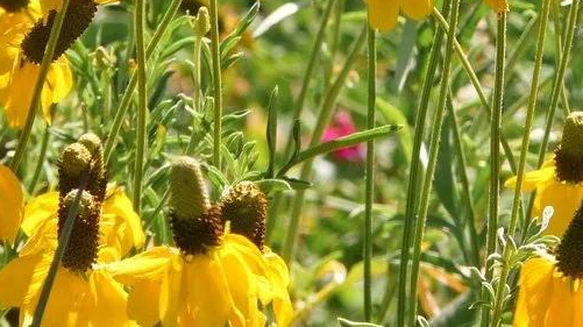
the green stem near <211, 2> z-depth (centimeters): 64
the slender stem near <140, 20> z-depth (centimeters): 62
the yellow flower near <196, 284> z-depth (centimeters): 56
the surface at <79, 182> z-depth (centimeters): 57
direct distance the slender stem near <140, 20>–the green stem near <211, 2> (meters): 0.03
